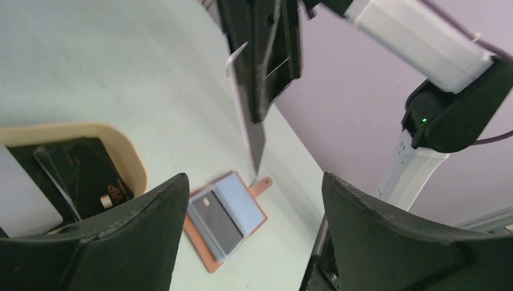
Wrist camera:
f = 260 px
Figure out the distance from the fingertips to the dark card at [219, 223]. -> Distance is 246 millimeters.
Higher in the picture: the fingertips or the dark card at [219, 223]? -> The fingertips are higher in the picture.
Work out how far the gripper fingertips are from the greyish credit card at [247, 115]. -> Roughly 64 millimeters.
